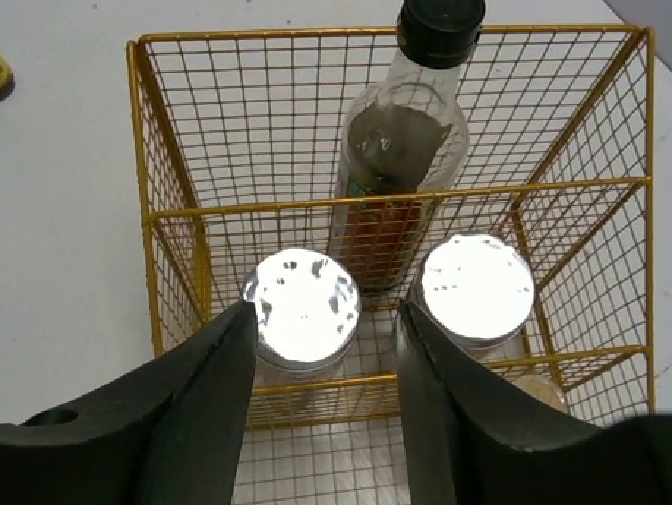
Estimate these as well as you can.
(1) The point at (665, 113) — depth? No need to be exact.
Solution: About 0.56 meters from the camera.
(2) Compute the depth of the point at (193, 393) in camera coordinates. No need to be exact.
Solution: Depth: 0.09 meters.
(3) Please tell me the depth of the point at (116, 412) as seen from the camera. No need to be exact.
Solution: Roughly 0.08 meters.
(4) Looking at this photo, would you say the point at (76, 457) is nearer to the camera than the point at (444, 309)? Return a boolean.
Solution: True
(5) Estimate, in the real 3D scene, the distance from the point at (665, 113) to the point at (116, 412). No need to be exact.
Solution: ~0.62 meters
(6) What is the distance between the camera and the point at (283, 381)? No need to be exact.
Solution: That's 0.28 meters.
